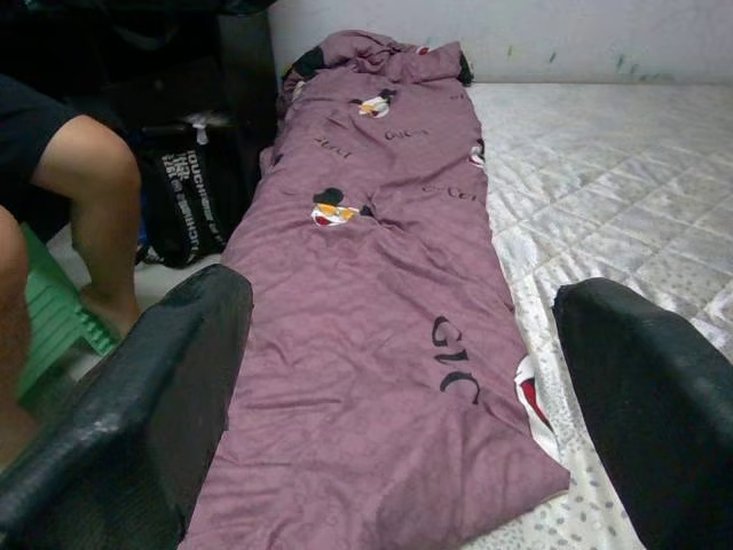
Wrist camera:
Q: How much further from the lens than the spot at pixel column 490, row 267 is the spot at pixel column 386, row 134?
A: 34.2 cm
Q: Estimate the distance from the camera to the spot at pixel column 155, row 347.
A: 6.5 cm
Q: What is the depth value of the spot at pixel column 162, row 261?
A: 133.2 cm
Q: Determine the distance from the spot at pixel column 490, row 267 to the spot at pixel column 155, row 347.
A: 61.2 cm
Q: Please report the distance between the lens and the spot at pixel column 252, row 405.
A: 49.1 cm
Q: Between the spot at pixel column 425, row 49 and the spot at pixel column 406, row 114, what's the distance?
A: 34.5 cm
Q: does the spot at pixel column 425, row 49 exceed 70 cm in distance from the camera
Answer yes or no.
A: yes
